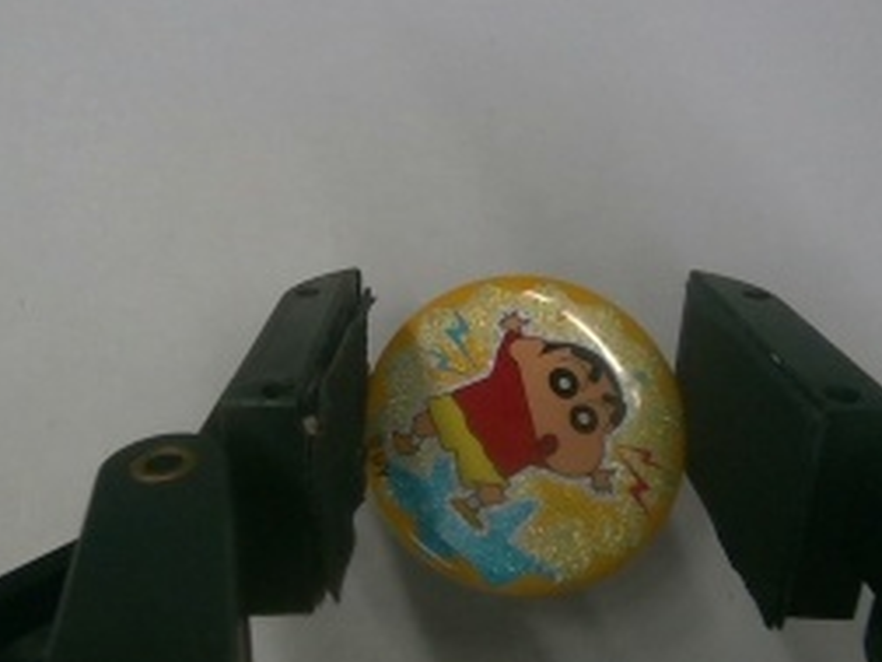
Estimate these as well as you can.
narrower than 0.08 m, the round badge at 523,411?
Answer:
yep
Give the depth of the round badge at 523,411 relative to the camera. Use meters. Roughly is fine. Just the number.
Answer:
0.09
